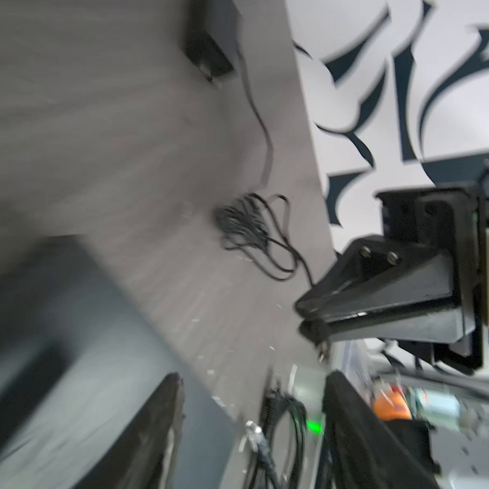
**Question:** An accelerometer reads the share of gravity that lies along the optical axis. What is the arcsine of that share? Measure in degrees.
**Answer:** 31 deg

